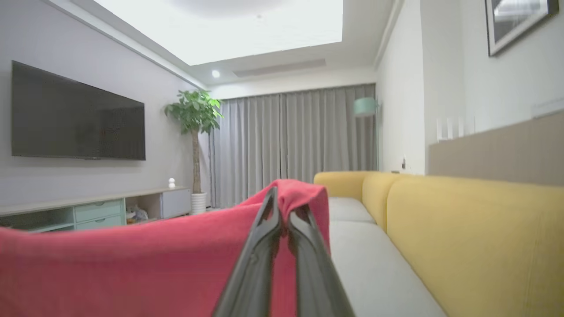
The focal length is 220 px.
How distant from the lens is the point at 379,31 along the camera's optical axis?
2.571m

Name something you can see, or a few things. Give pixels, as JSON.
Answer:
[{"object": "garment", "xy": [131, 264]}]

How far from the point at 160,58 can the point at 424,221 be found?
11.426ft

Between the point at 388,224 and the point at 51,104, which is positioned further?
the point at 51,104

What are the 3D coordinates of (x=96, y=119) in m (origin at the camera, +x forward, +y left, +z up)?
(2.027, 1.775, 0.543)

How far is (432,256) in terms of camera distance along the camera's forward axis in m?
0.721

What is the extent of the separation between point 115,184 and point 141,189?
337mm

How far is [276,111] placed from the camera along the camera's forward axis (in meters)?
3.724

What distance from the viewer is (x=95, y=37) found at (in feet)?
6.889

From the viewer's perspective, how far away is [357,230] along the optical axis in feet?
4.144

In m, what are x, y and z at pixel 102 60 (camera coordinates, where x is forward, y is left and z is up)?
(2.178, 1.857, 1.196)

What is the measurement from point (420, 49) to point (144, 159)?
2.899m

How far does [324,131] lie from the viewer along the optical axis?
11.716 ft

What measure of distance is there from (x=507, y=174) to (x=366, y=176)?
1679 millimetres

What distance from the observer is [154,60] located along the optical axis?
2795 mm

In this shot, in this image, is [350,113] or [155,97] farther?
[350,113]

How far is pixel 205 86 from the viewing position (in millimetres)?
3889

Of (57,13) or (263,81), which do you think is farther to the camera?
(263,81)
